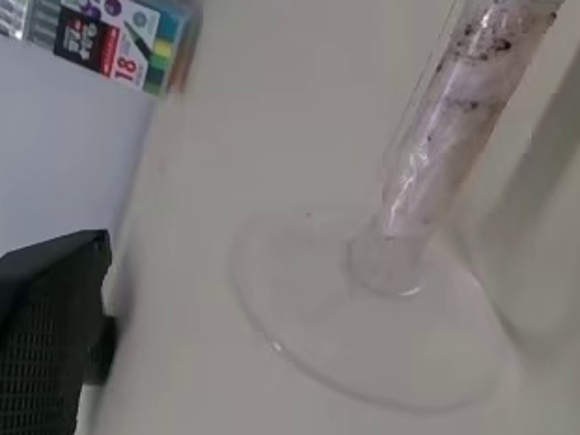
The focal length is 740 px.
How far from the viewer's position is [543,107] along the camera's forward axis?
0.17m

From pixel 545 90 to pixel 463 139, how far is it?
0.04m

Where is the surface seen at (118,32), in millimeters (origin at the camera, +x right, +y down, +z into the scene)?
(-122, -131, 514)

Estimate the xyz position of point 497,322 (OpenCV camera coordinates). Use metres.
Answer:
(0.049, 0.025, 0.176)

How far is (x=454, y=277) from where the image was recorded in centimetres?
19.2

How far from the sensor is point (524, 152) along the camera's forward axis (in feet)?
0.57

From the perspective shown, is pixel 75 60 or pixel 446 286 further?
pixel 75 60

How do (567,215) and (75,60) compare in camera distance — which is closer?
(567,215)

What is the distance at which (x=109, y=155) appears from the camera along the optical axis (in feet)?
2.16

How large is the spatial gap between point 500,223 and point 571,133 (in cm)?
2.9

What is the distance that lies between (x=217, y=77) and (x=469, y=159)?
332 millimetres

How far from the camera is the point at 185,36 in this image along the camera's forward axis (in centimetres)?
52.5

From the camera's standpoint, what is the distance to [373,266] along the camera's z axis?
0.579ft

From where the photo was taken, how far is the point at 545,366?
6.26 inches

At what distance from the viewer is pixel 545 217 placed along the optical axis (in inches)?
6.49

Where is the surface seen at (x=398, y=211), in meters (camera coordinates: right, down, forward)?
(0.023, -0.001, 0.157)

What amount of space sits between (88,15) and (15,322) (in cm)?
48.3

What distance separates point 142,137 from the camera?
2.149 feet

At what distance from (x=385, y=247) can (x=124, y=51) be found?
1.322 ft
